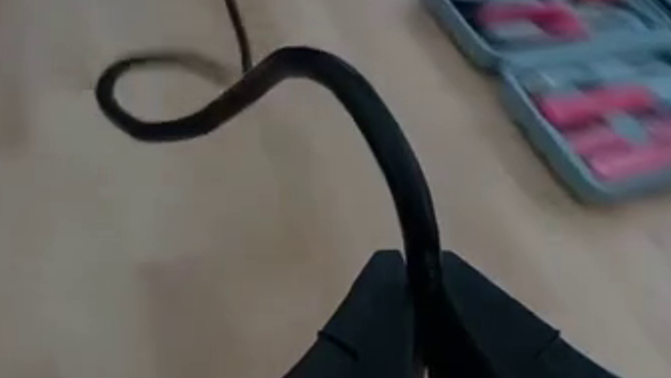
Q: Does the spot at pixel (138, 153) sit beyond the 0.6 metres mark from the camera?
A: no
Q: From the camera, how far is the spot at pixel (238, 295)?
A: Roughly 0.340 metres.
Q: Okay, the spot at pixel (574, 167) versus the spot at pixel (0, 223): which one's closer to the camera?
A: The spot at pixel (0, 223) is closer.
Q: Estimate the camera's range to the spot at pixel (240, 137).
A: About 0.410 metres from the camera.
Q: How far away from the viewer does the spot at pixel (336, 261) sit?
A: About 0.364 metres from the camera.
